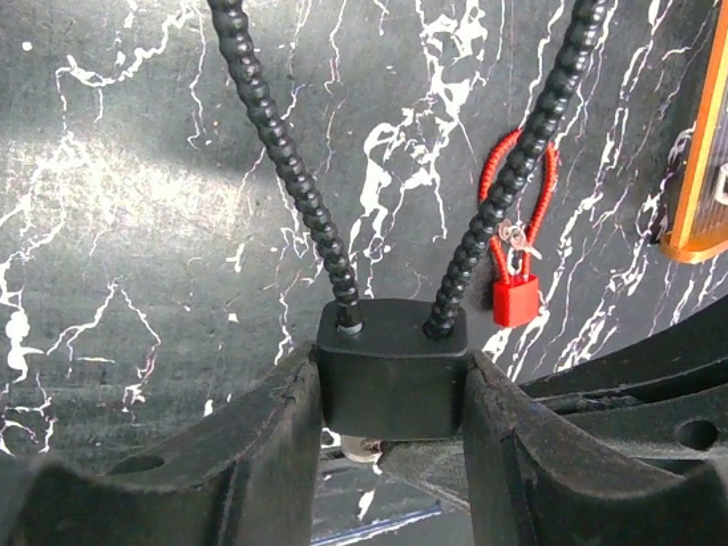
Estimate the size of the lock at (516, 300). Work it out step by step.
Physical size ≈ 3.5 cm
Endpoints: (516, 276), (516, 326)
Size in pixels = 326 − 276 = 50 px
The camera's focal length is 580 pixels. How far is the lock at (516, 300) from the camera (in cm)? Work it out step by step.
Depth = focal length × physical size / size in pixels = 580 × 3.5 / 50 = 40.6 cm
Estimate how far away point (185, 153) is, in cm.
25.8
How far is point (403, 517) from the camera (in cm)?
47.8
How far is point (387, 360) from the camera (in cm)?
12.4
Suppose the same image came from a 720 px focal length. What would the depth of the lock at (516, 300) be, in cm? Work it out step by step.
Depth = focal length × physical size / size in pixels = 720 × 3.5 / 50 = 50.4 cm
